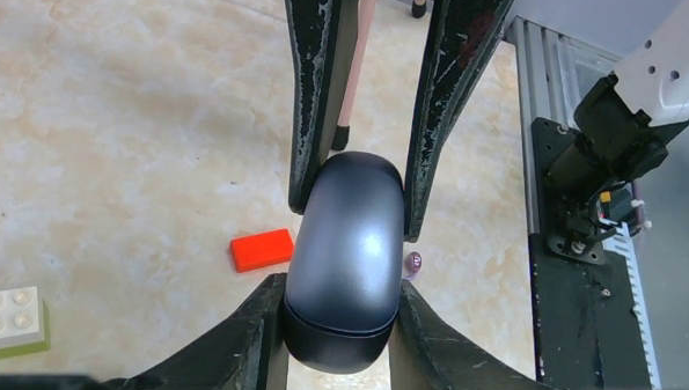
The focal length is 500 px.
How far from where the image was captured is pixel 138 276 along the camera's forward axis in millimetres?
381

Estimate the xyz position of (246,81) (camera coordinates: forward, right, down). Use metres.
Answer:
(0.532, -0.104, -0.119)

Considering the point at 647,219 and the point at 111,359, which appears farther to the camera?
the point at 647,219

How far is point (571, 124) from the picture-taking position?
0.65 meters

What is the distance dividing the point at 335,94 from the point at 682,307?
0.55 meters

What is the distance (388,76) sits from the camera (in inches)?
23.87

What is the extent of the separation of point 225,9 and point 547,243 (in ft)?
1.45

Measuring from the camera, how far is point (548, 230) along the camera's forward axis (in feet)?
1.72

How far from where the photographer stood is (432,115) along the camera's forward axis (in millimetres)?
124

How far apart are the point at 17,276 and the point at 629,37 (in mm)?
842

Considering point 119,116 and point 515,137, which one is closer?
point 119,116

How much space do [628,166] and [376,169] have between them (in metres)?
0.44

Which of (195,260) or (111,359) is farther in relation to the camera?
(195,260)

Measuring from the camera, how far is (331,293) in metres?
0.11

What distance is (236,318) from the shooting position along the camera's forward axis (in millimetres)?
105

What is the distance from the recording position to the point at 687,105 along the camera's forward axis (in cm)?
42.8

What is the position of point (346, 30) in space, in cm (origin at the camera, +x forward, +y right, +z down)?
(13.3, 0.1, -4.3)

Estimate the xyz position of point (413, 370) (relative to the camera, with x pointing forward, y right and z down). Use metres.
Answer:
(0.088, 0.012, 0.032)

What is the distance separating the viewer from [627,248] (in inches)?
21.83

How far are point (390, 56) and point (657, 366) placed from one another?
1.456 ft

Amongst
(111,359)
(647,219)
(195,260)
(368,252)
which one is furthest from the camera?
(647,219)

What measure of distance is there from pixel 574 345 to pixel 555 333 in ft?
0.07

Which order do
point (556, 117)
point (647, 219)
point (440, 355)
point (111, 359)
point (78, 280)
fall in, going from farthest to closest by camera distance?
point (556, 117)
point (647, 219)
point (78, 280)
point (111, 359)
point (440, 355)
